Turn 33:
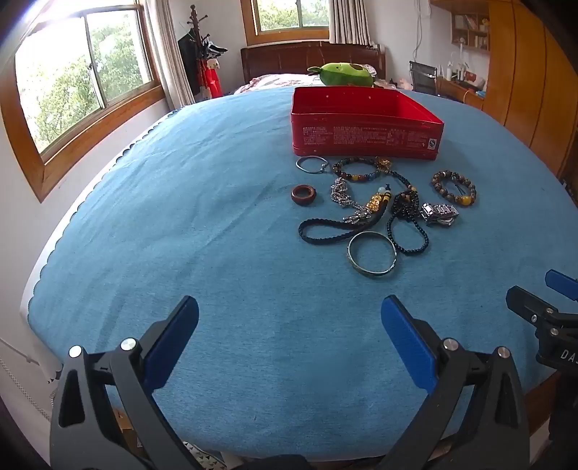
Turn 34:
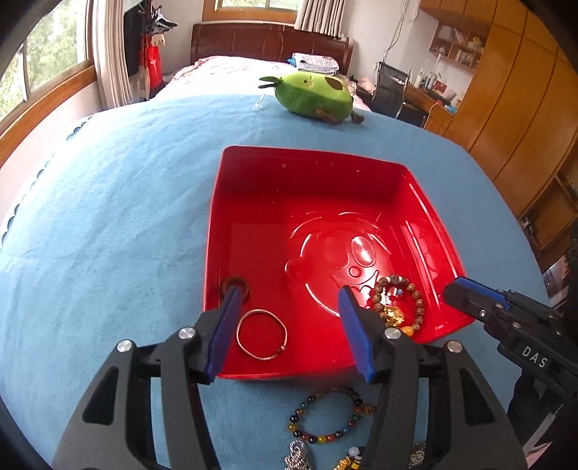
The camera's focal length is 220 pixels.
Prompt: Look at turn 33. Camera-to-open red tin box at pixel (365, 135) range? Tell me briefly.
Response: I'd say 28.6 cm.

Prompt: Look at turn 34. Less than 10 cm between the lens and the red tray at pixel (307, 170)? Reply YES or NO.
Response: NO.

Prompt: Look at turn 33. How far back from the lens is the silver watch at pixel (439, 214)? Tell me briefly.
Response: I'd say 20.6 cm.

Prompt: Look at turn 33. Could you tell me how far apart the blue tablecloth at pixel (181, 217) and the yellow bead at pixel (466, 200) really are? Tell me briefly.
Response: The distance is about 37.5 cm.

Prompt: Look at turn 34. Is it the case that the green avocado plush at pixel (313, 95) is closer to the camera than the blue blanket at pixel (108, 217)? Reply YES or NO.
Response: NO.

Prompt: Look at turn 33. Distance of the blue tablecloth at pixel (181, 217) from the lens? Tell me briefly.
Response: Approximately 25.7 cm.

